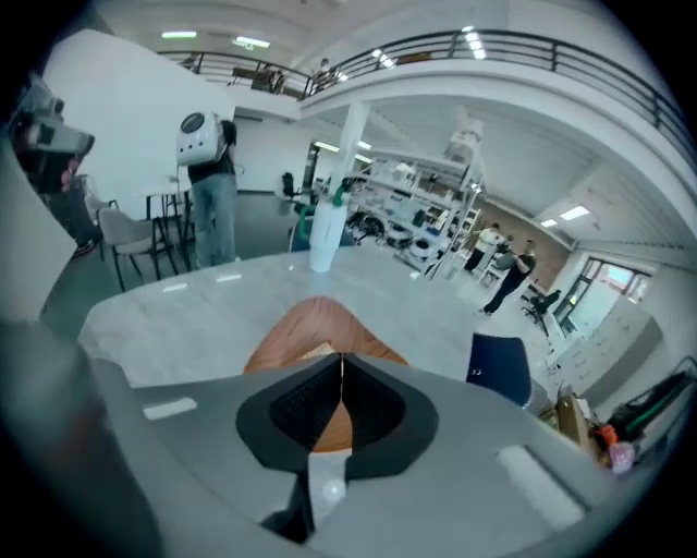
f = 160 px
which one is more distant point (443, 275) or point (207, 356)
Point (443, 275)
Looking at this photo, what's the depth of point (273, 238)? A rough figure will do.
8 ft
Is point (202, 330) out past 0.4 ft from the camera?
Yes
Compare the depth of point (288, 162) and point (490, 326). Which is farther?
Point (288, 162)
Report the point-to-point distance between point (207, 356) and point (273, 238). A rough figure will do.
8 ft
Depth estimate for point (254, 346), please. A rough figure will do.
1 ft
